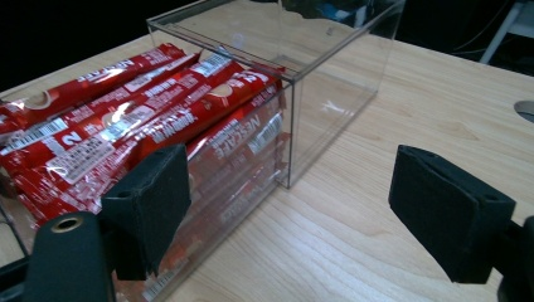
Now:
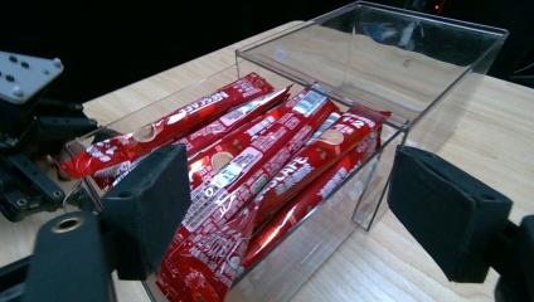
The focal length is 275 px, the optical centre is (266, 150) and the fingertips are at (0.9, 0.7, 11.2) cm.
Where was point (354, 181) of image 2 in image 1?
[250, 133]
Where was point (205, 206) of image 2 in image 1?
[88, 160]
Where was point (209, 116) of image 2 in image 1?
[113, 83]
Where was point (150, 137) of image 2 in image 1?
[44, 104]
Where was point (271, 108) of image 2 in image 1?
[176, 73]
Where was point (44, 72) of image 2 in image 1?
out of view
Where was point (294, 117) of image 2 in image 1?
[191, 77]
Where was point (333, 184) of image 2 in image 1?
[224, 135]
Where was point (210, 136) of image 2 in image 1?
[112, 101]
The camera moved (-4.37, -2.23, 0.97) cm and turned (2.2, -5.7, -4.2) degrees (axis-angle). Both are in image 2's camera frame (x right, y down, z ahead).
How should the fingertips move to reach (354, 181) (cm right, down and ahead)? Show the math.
Same point in image 1: (250, 133)
Lens distortion: small
With the camera's turn undone = (250, 133) rotated by (-2.2, 5.7, 4.2) degrees = (278, 143)
Disparity in x = 278 - 354 = -76 px
Pixels from centre = 278 - 266 = 12 px
Depth = (focal length × move right - pixels from centre × move ahead) / disparity = (275 × (-4.37) - 12 × 0.97) / (-76) = (-1201.75 - 11.64) / (-76) = -1213.39 / (-76) = 16.0 cm
Right of the camera = (x - centre x) × depth / focal length = (354 - 266) × 16.0 / 275 = 5.1 cm
Down from the camera = (y - centre y) × depth / focal length = (181 - 150) × 16.0 / 275 = 1.8 cm
Offset = (right, down, depth) - fingertips = (5.1, 1.8, 16.0) - (0.9, 0.7, 11.2) = (4.2, 1.1, 4.8) cm
If I closed now, would that point be between the fingertips? no
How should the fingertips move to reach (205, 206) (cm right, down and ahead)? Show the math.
Same point in image 1: (88, 160)
Lens distortion: small
With the camera's turn undone = (88, 160) rotated by (-2.2, 5.7, 4.2) degrees = (124, 158)
Disparity in x = 124 - 205 = -81 px
Pixels from centre = 124 - 266 = -142 px
Depth = (focal length × move right - pixels from centre × move ahead) / disparity = (275 × (-4.37) - (-142) × 0.97) / (-81) = (-1201.75 - (-137.74)) / (-81) = -1064.01 / (-81) = 13.1 cm
Right of the camera = (x - centre x) × depth / focal length = (205 - 266) × 13.1 / 275 = -2.9 cm
Down from the camera = (y - centre y) × depth / focal length = (206 - 150) × 13.1 / 275 = 2.7 cm
Offset = (right, down, depth) - fingertips = (-2.9, 2.7, 13.1) - (0.9, 0.7, 11.2) = (-3.8, 2.0, 1.9) cm
If I closed now, would that point be between the fingertips? no
